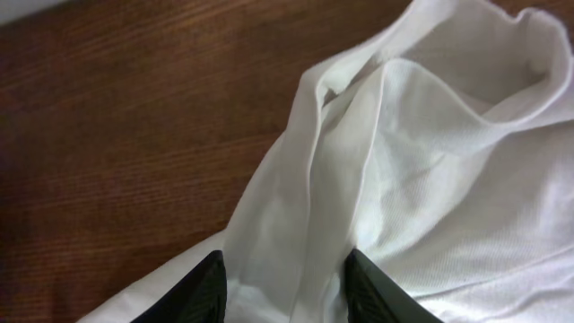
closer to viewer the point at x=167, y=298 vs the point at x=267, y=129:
the point at x=167, y=298
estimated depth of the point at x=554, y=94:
90 mm
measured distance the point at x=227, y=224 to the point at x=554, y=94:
121 mm
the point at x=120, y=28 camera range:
132 mm
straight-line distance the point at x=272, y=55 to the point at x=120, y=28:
74 mm
